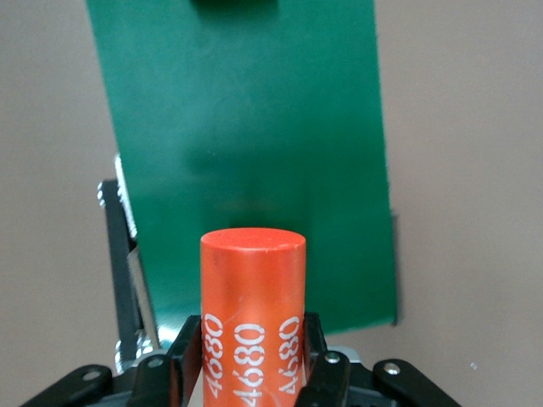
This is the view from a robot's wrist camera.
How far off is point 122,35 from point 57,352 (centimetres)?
24.8 centimetres.
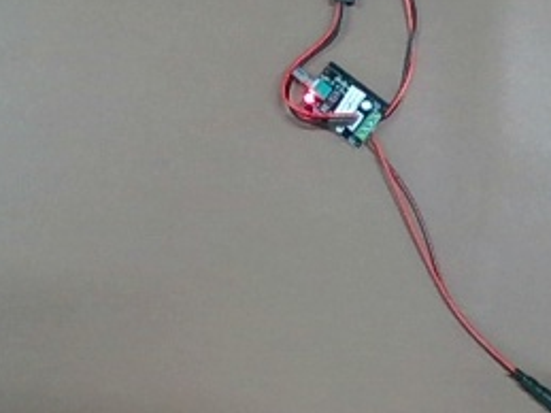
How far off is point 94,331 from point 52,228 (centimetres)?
7.5 centimetres.
